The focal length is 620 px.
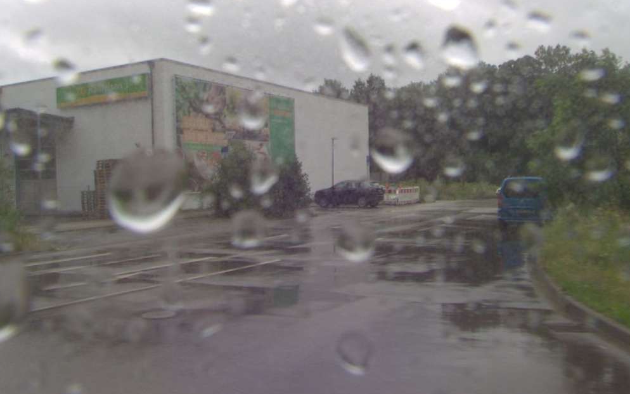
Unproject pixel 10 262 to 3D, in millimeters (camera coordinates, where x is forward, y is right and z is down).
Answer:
(13817, -6821, 1411)

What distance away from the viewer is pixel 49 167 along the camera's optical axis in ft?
143

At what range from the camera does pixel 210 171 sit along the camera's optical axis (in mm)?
35988

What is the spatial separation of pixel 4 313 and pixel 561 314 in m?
6.99

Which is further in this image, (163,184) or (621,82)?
(163,184)

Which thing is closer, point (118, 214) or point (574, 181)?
point (574, 181)

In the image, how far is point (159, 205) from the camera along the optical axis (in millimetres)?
33345

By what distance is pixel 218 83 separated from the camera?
36.8 m

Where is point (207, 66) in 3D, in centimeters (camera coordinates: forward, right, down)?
(3596, -626, -727)

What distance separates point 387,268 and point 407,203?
93.7 feet

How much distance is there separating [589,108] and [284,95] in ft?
92.2

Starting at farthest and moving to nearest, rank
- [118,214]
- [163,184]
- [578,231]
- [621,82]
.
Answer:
[163,184] > [118,214] > [621,82] > [578,231]

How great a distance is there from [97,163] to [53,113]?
404 centimetres

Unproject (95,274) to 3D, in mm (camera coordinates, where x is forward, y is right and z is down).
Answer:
(11624, -4134, 1397)

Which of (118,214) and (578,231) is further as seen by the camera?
(118,214)

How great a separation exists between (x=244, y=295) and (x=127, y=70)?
2822 centimetres

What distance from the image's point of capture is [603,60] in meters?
16.8

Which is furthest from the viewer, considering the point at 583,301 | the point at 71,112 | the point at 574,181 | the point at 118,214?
the point at 71,112

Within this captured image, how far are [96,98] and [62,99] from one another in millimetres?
2995

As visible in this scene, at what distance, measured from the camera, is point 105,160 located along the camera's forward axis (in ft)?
100

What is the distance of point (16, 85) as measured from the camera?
1551 inches

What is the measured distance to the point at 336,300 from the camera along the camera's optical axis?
8538 mm

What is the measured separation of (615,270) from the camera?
29.5 feet
